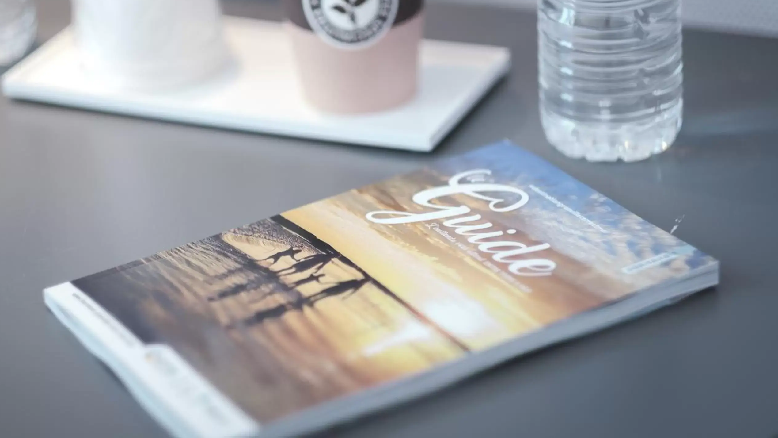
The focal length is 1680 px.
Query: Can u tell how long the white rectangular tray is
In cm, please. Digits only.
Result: 22.8
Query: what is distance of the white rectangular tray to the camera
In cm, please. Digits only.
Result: 79.6
